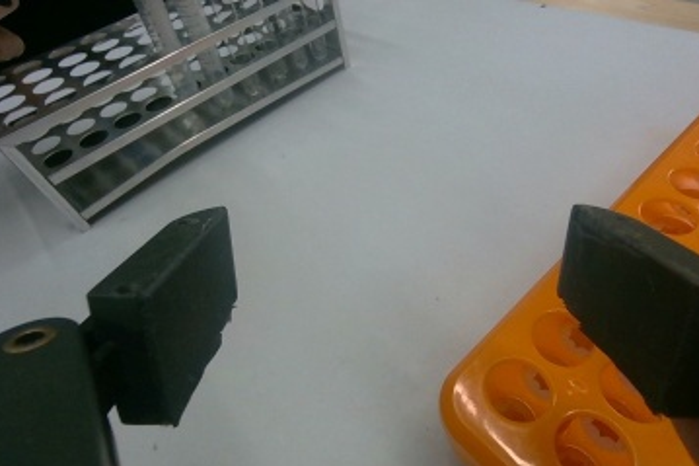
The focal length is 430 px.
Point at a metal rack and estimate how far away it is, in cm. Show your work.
Location: (100, 125)
Endpoints: (15, 162), (339, 23)
Apparent span = sqrt((339 - 15)^2 + (162 - 23)^2) = 353 px
Physical span: about 23.8 cm
Depth = focal length * physical span / apparent span = 430 * 23.8 / 353 = 29.0 cm
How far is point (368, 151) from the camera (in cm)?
28.4
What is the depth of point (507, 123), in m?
0.28
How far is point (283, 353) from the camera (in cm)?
19.4
